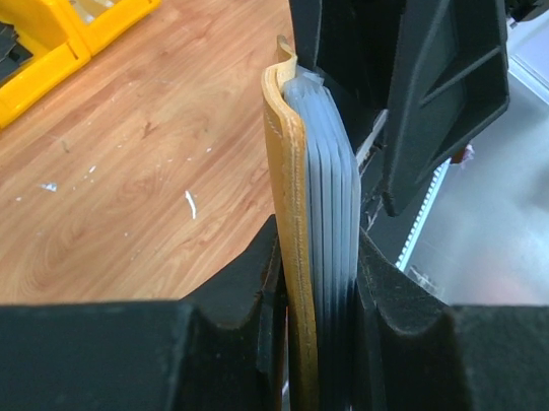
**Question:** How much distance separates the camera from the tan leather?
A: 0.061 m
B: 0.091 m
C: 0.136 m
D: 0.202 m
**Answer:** B

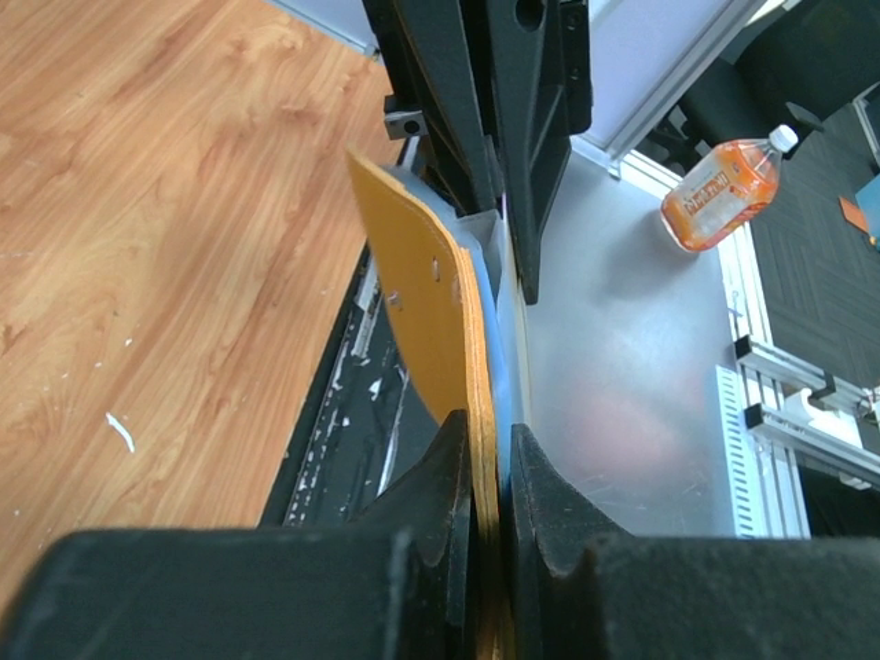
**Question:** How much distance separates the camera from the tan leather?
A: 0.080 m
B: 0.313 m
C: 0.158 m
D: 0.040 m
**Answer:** C

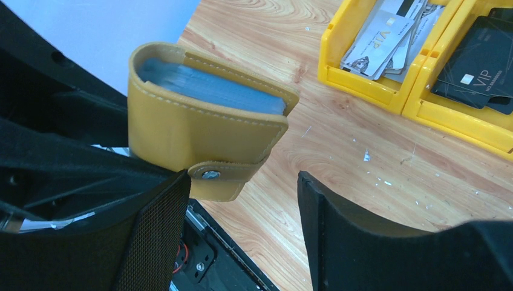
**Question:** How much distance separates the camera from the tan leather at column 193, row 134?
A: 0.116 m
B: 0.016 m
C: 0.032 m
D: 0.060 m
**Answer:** A

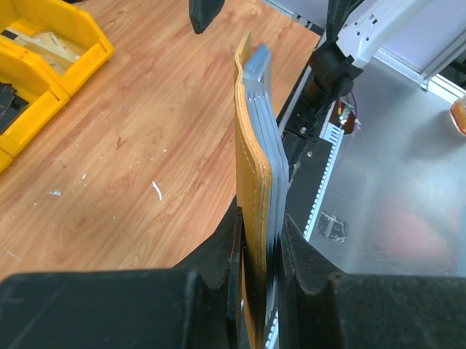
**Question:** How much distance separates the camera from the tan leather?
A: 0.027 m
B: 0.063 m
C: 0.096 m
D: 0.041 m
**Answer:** C

